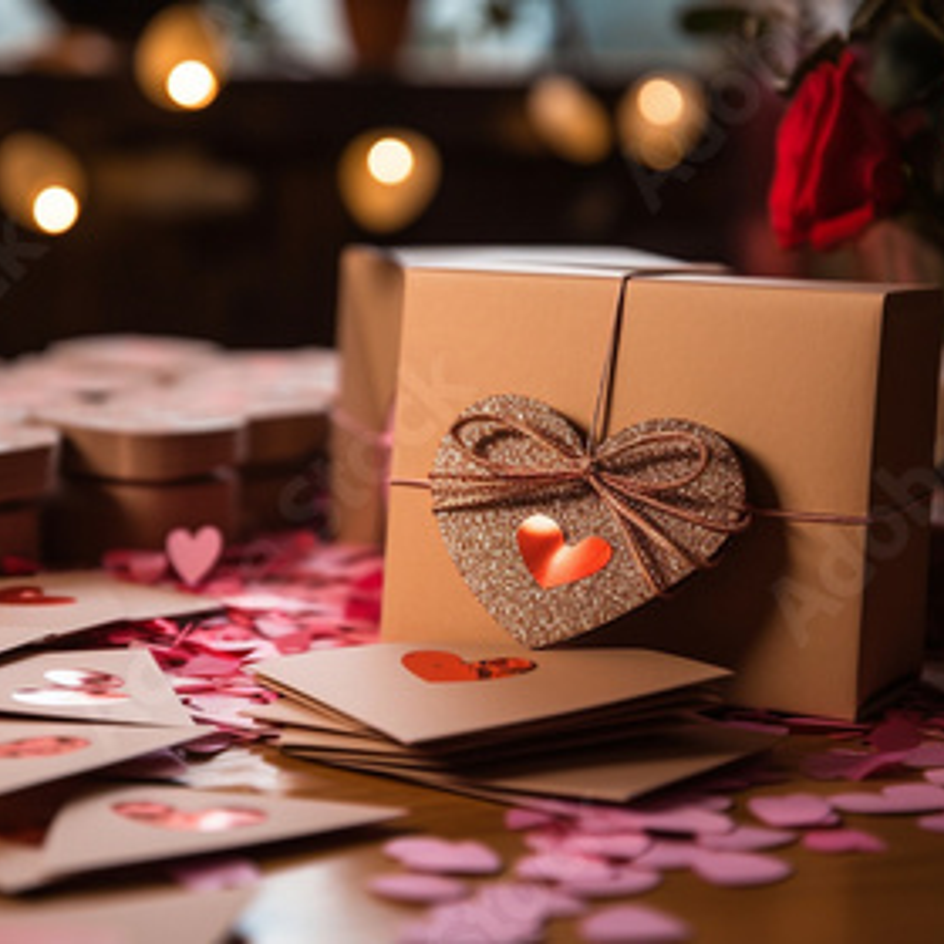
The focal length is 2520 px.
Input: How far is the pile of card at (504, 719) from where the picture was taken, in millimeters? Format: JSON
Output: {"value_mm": 601}
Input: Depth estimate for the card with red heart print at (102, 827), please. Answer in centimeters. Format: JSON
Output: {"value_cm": 56.3}
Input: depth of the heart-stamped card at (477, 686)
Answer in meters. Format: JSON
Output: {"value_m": 0.629}
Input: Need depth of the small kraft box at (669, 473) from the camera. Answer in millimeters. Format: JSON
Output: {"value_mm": 654}
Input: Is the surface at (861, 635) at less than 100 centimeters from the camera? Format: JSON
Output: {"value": true}
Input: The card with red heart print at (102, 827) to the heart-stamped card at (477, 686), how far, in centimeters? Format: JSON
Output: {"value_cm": 11.2}
